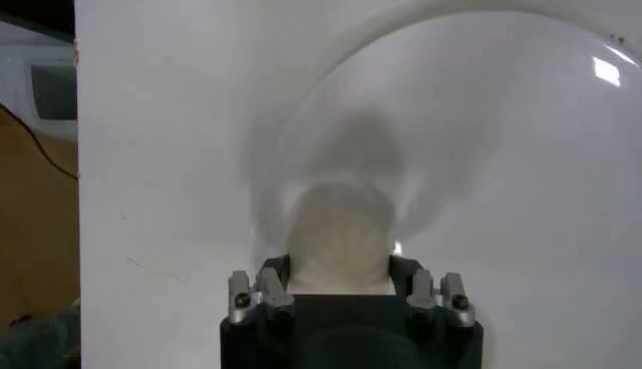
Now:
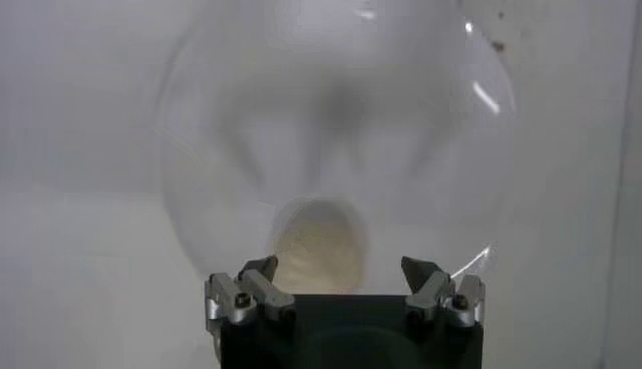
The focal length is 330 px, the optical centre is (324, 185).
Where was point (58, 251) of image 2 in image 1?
[154, 335]
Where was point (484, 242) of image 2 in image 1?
out of view
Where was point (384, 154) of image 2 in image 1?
[520, 235]
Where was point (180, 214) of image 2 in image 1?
hidden
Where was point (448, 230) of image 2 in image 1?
[608, 331]
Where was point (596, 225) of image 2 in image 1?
out of view
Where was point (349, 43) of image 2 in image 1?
[478, 102]
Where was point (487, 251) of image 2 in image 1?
out of view
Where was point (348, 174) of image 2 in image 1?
[473, 260]
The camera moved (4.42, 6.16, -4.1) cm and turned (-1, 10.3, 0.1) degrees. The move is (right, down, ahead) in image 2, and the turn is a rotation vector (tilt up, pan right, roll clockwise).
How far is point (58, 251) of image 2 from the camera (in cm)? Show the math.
Match in image 1: (154, 335)
Lens distortion: small
With the camera's turn undone = (154, 335) rotated by (1, -10.3, -0.1) degrees = (73, 346)
Disparity in y = 346 − 251 = 95 px
Pixels from centre = 346 − 185 = 161 px
Depth = (focal length × move down − pixels from centre × move ahead) / disparity = (330 × 6.16 − 161 × (-4.1)) / 95 = (2032.8 − (-660.1)) / 95 = 2692.9 / 95 = 28.3 cm
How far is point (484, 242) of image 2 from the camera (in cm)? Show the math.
Match in image 1: out of view, so can't triangulate
Estimated depth ≈ 33.1 cm
